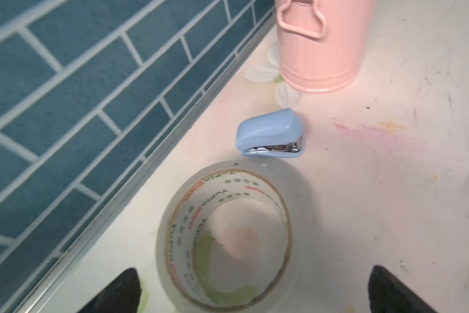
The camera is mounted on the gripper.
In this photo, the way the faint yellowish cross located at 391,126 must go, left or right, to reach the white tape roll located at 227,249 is left.
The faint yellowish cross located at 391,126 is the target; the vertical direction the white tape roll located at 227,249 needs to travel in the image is up.
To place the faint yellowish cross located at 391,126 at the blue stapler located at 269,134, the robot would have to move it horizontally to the left in the image.
